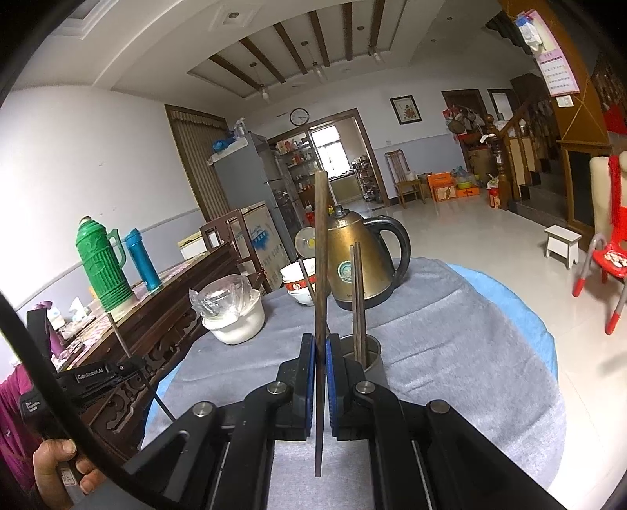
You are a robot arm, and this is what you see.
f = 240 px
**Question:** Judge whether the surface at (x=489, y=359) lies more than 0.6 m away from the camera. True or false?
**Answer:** false

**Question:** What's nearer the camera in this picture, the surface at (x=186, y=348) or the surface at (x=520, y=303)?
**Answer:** the surface at (x=520, y=303)

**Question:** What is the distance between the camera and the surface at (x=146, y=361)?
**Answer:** 0.518 m

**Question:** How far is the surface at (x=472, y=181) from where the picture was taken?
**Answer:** 3.366 m

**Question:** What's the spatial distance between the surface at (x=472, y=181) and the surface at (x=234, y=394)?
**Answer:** 4.538 m

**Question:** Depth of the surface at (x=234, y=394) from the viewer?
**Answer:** 0.430 m

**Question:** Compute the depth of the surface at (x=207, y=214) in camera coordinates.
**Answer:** 2.507 m

